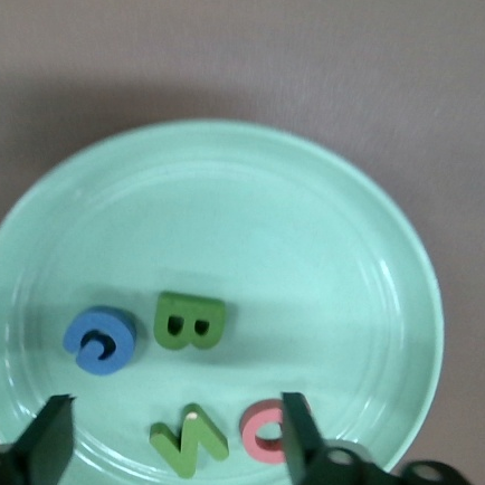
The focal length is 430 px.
- gripper-frame offset to the blue letter at (100,340): 37 mm to the left; 15 mm up; 35 mm forward.
- finger alignment to the green zigzag letter at (188,441): 3 mm to the right; 40 mm down.
- the pinkish-red letter at (265,433) up/down offset (gripper frame): 36 mm down.
- the green zigzag letter at (188,441) forward offset from the fingertips along the gripper's pointing direction: 43 mm.
